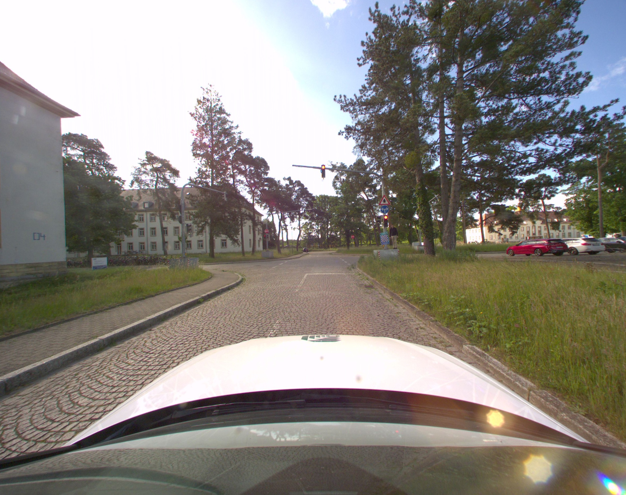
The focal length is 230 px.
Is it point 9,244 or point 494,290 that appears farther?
point 9,244

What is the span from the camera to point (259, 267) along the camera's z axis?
64.0 feet

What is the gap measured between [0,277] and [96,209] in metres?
16.0

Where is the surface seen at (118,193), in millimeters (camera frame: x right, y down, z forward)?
(-25030, -6508, 29432)

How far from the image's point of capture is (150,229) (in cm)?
5786

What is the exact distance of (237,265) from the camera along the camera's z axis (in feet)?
76.4

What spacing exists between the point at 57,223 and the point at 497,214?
167 ft

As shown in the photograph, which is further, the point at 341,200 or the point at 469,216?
the point at 469,216

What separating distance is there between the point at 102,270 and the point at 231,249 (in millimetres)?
38370

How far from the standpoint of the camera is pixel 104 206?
1072 inches

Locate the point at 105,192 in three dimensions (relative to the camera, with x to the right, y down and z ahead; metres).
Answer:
(-26.04, -6.54, 28.78)

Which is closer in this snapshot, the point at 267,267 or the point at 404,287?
the point at 404,287

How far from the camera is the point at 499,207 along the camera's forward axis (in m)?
36.5

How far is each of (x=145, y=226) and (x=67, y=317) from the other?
211 ft

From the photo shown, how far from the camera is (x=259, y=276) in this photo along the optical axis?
13839 millimetres

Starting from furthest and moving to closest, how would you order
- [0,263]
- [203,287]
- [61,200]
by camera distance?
1. [61,200]
2. [0,263]
3. [203,287]

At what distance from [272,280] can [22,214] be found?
56.6ft

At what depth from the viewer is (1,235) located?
542 inches

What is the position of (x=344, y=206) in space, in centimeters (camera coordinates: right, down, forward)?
(542, -795, 4728)

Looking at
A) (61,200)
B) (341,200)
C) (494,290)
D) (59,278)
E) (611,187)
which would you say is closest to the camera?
(494,290)

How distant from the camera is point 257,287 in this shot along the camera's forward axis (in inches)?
375

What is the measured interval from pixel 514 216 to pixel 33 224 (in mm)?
50883

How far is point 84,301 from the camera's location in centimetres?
621
